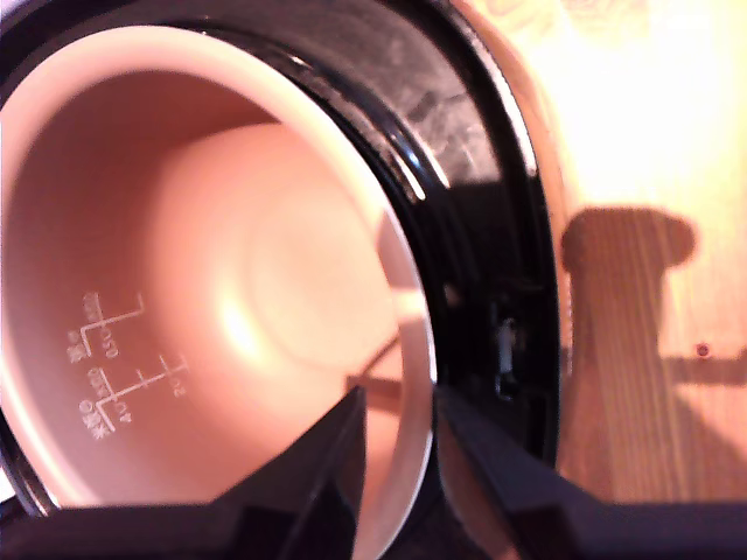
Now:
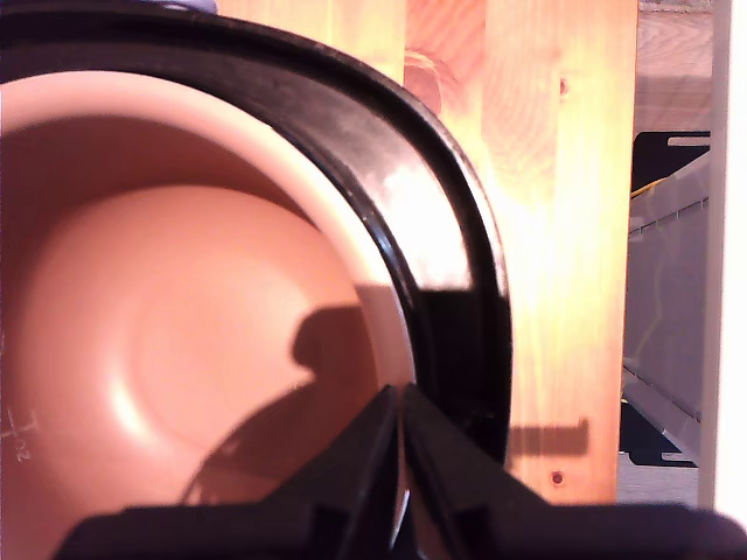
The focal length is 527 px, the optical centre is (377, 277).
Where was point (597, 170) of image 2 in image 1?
out of view
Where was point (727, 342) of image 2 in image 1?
out of view
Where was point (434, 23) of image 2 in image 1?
out of view
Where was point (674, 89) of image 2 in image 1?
out of view
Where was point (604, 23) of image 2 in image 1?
out of view
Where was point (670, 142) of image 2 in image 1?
out of view
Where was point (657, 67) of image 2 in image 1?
out of view
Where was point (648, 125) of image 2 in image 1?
out of view
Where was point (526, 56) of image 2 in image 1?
out of view
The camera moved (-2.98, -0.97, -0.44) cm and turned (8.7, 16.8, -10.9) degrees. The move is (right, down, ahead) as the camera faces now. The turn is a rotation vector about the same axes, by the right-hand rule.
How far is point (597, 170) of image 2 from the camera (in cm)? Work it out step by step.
Match in image 1: out of view, so can't triangulate
Depth by eye: about 30.9 cm
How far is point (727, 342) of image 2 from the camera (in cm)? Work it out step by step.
Match in image 1: out of view, so can't triangulate
Depth by eye: about 29.2 cm
